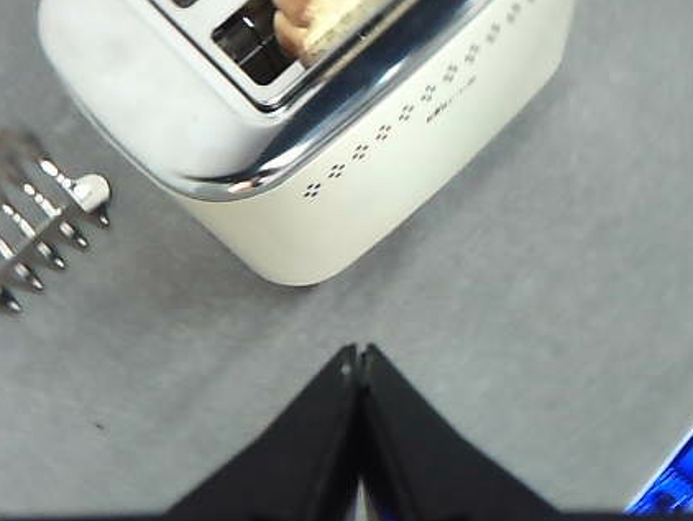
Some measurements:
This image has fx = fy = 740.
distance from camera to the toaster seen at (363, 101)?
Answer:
28.8 centimetres.
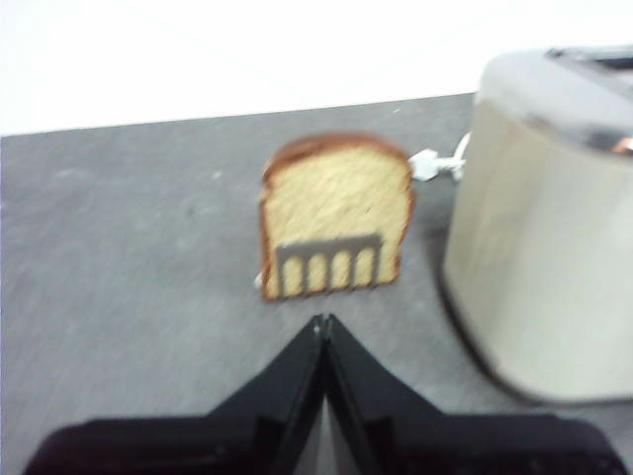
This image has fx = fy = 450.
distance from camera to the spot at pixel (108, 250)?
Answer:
42.4 centimetres.
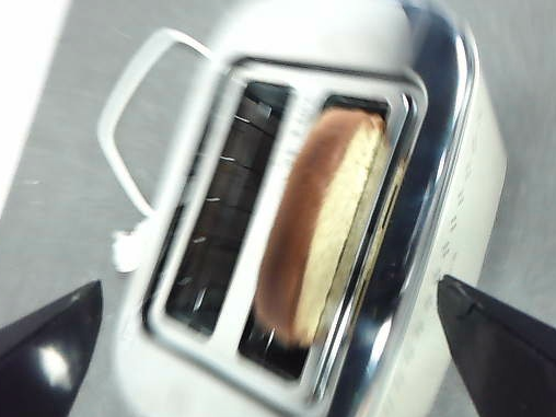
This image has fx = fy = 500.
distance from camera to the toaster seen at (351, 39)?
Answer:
24.8 centimetres.
